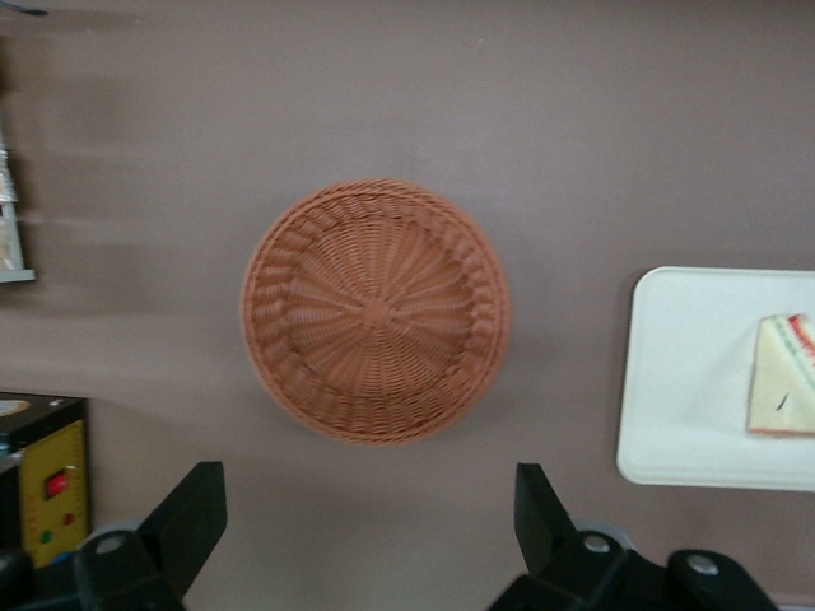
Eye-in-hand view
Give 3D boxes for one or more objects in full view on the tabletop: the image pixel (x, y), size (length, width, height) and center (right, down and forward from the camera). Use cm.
brown wicker basket: [377, 311]; [28.2, 28.1, 5.9]; [-3.4, 1.0, 56.0] cm

